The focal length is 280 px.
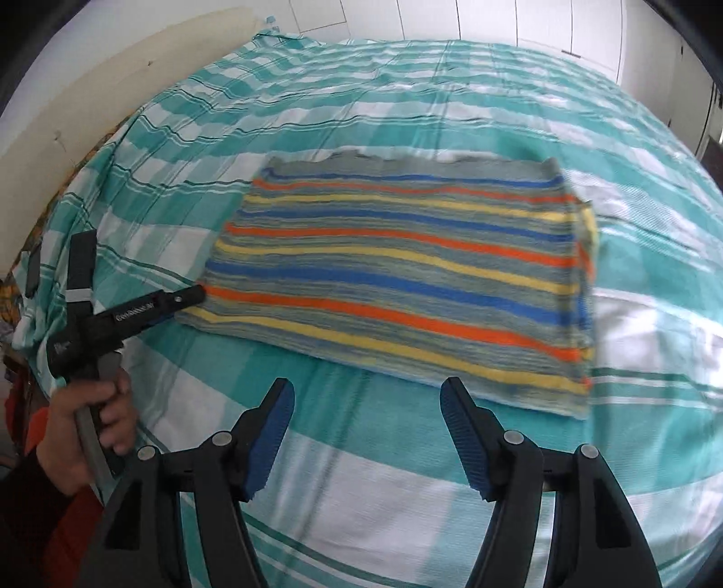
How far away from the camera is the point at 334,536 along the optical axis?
0.429 feet

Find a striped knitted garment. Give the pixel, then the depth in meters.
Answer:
[398, 281], 0.218 meters

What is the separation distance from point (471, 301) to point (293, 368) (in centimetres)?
14.1

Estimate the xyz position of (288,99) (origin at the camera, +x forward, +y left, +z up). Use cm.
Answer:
(52.1, 19.2, 52.2)

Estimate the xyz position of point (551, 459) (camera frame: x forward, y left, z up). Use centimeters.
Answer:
(6.4, -5.8, -4.7)

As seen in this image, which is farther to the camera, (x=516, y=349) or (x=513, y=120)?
(x=513, y=120)

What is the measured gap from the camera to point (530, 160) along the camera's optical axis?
0.856 feet

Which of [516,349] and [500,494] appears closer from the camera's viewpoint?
[500,494]

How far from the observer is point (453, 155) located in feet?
0.952

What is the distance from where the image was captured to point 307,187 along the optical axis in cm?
31.1

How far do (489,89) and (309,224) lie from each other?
0.495m

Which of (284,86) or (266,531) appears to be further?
(284,86)

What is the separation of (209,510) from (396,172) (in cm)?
33.2

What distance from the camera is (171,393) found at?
0.665 feet

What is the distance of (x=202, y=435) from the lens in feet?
0.587

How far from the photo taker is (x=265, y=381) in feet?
0.636

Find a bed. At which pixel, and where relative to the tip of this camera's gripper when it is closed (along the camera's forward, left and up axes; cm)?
(362, 498), offset (1.3, 0.4, -7.8)

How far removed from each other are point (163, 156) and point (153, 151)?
4.1 centimetres

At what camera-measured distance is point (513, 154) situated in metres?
0.272
